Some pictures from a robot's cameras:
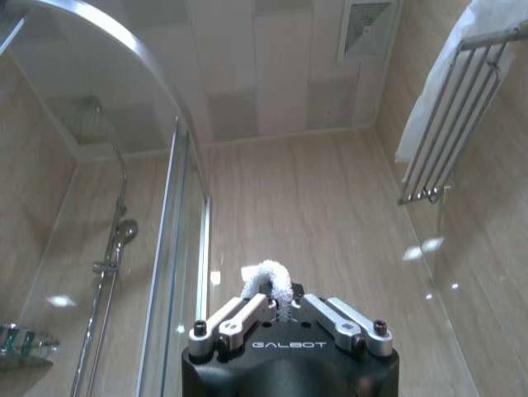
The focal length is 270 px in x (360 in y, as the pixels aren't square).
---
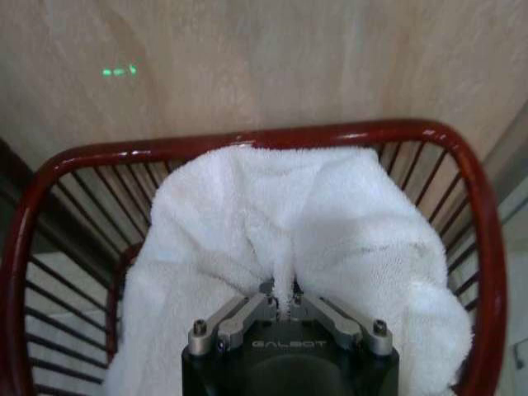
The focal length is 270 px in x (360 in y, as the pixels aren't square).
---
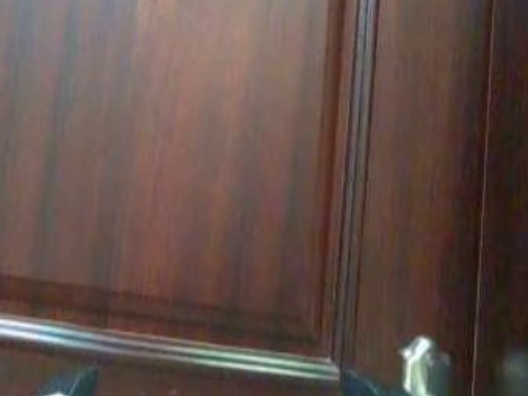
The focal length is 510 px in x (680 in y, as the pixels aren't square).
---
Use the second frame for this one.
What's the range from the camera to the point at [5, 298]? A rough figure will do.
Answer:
0.2 meters from the camera.
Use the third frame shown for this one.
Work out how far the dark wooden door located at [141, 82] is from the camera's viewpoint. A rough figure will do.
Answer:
About 0.5 meters.
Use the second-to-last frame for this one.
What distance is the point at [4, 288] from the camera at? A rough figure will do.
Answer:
Depth: 0.2 meters.
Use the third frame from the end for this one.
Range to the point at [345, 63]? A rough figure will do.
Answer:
I'd estimate 1.4 meters.
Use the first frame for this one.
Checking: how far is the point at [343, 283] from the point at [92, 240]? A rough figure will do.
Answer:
I get 1.2 meters.
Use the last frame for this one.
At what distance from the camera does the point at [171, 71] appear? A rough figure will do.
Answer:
Its depth is about 0.5 meters.
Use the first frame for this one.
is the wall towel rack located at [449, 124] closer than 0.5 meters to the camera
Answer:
no
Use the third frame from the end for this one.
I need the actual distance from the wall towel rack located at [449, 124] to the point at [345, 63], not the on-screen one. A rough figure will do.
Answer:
Best guess: 0.7 meters.
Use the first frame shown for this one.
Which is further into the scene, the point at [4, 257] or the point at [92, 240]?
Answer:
the point at [92, 240]
